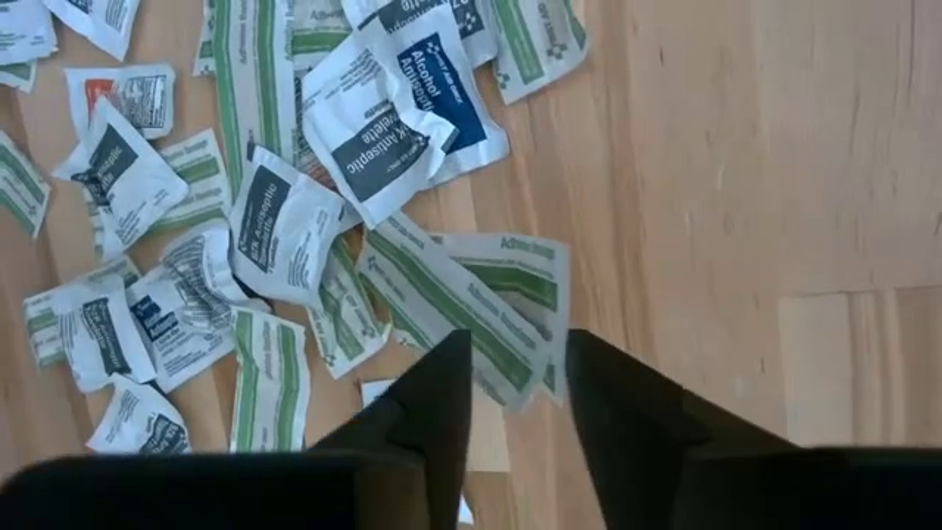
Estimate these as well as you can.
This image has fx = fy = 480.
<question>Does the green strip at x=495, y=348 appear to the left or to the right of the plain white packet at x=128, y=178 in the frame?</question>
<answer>Right.</answer>
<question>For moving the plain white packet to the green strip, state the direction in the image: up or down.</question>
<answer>Down.</answer>
